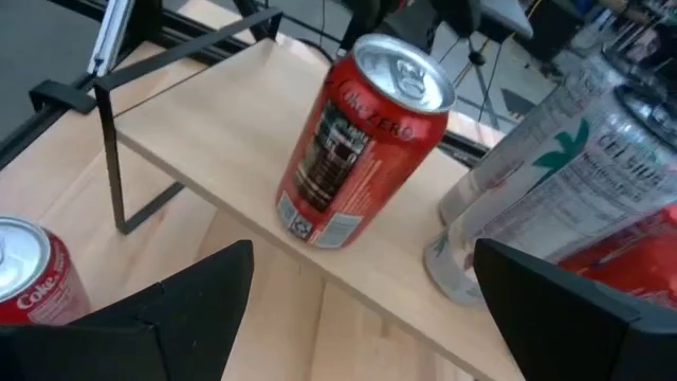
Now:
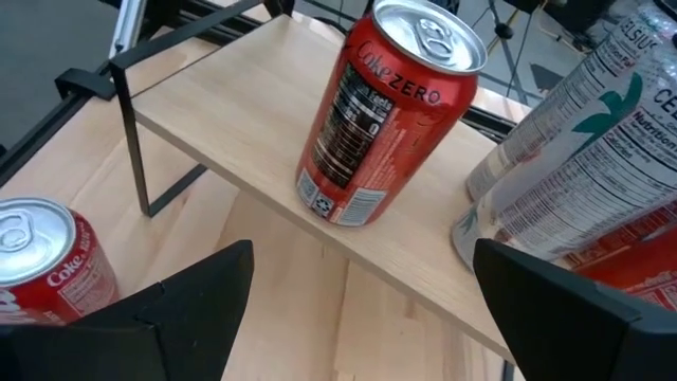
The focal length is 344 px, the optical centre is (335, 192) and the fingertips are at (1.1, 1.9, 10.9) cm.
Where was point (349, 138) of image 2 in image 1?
[328, 166]
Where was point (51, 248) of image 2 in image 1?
[22, 269]
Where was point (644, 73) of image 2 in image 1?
[591, 119]
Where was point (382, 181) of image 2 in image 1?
[358, 207]
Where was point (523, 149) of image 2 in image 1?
[490, 178]
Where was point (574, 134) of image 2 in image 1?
[534, 168]
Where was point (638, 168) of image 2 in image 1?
[587, 203]
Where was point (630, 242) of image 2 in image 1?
[588, 265]
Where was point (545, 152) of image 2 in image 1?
[510, 182]
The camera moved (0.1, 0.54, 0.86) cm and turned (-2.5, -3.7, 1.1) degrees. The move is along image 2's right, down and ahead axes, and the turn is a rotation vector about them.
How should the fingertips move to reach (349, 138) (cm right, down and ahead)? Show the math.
In image 1: (328, 166)
Lens distortion: small
Corrected for the turn = (328, 166) rotated by (2.5, 3.7, -1.1) degrees = (350, 151)
Disparity in y = 151 − 138 = 13 px
Pixels from centre = 151 − 192 = -41 px
Depth = (focal length × move down − pixels from centre × move ahead) ÷ disparity = (344 × 0.54 − (-41) × 0.86) ÷ 13 = (185.76 − (-35.26)) ÷ 13 = 221.02 ÷ 13 = 17.0 cm
Right of the camera = (x − centre x) × depth ÷ focal length = (349 − 335) × 17.0 ÷ 344 = 0.7 cm
Down from the camera = (y − centre y) × depth ÷ focal length = (138 − 192) × 17.0 ÷ 344 = -2.7 cm
From the fingertips = (right, down, depth) − fingertips = (0.7, -2.7, 17.0) − (1.1, 1.9, 10.9) = (-0.4, -4.6, 6.1) cm
If I closed now, would that point be between the fingertips? no
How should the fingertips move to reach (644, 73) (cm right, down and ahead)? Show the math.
In image 1: (591, 119)
Lens distortion: small
Corrected for the turn = (591, 119) rotated by (2.5, 3.7, -1.1) degrees = (629, 93)
Disparity in y = 93 − 73 = 20 px
Pixels from centre = 93 − 192 = -99 px
Depth = (focal length × move down − pixels from centre × move ahead) ÷ disparity = (344 × 0.54 − (-99) × 0.86) ÷ 20 = (185.76 − (-85.14)) ÷ 20 = 270.9 ÷ 20 = 13.5 cm
Right of the camera ≈ 12.3 cm
Down from the camera ≈ -4.8 cm
From the fingertips = (right, down, depth) − fingertips = (12.3, -4.8, 13.5) − (1.1, 1.9, 10.9) = (11.2, -6.7, 2.6) cm
If I closed now, would that point be between the fingertips? no
